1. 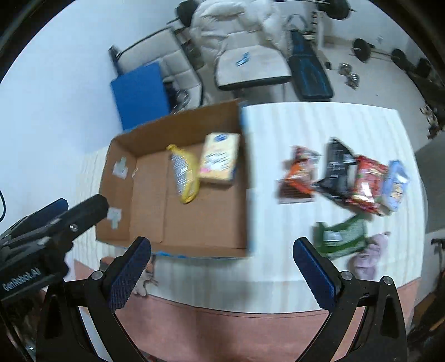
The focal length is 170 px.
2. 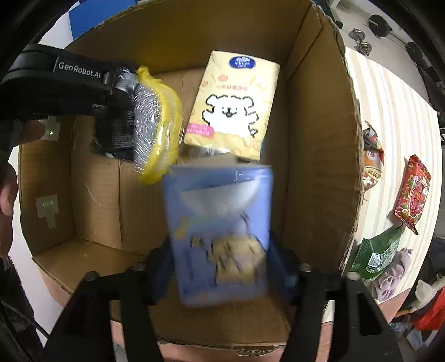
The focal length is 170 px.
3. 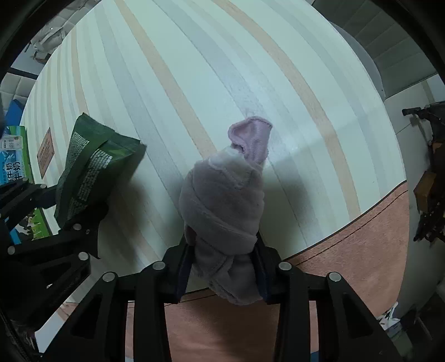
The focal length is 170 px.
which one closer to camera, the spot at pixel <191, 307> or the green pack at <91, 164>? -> That's the green pack at <91, 164>.
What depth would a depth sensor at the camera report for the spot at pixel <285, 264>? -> Its depth is about 74 mm.
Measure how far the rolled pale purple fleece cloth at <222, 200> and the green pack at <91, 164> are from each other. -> Around 98 mm, point to point.
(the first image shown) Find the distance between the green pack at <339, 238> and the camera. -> I'd estimate 227 mm.
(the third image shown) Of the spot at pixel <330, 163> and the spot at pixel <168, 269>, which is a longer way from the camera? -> Probably the spot at pixel <330, 163>.
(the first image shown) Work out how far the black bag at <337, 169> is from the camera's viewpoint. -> Close to 265 mm.
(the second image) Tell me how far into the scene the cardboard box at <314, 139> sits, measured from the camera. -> That's 103 mm.
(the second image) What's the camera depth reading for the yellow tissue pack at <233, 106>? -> 116 mm.
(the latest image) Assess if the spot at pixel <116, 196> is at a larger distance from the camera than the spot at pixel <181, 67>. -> Yes.
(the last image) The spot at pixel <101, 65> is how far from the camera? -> The depth is 102 mm.
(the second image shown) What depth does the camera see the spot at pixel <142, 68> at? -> 139 mm.
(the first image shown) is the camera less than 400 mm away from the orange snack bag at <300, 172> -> Yes.
